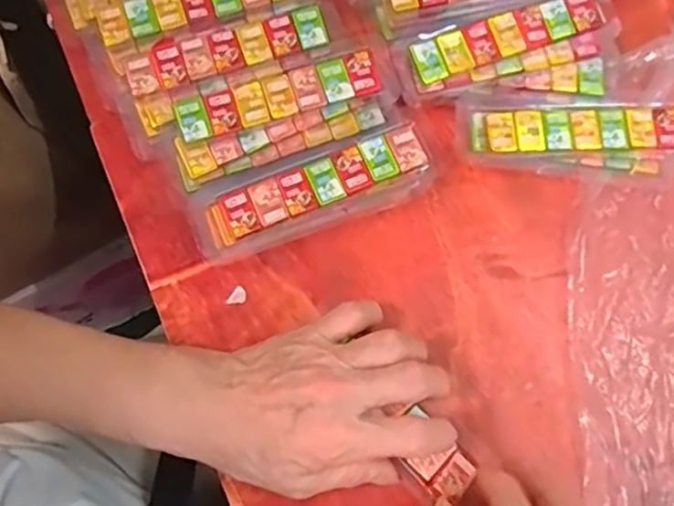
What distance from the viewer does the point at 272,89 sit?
1.216 ft

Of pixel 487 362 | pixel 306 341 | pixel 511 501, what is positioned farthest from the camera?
pixel 487 362

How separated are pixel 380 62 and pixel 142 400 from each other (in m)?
0.234

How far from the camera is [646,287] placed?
38.5 cm

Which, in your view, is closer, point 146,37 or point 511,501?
point 511,501

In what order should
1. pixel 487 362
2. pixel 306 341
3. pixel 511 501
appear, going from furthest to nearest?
pixel 487 362, pixel 306 341, pixel 511 501

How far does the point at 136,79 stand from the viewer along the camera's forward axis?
1.213 feet

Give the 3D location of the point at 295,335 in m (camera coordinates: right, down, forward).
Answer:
(-0.023, 0.045, 0.343)

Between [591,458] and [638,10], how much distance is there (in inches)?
11.77

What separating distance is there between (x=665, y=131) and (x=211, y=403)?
0.308 m

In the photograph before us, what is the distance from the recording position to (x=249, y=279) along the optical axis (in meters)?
0.378

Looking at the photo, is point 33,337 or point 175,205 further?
point 175,205

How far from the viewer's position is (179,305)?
37.3 centimetres

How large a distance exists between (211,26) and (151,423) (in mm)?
233

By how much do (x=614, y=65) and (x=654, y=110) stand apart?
0.157 feet

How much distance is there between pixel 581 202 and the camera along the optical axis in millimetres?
395

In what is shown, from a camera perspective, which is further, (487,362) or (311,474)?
(487,362)

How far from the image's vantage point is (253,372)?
32.9cm

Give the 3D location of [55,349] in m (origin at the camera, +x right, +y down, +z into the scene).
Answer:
(-0.143, 0.049, 0.320)

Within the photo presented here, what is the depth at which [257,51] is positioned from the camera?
37.7cm

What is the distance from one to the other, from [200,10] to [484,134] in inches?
7.43

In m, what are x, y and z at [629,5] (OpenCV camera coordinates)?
(0.201, -0.170, 0.433)

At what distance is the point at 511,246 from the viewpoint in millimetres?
390
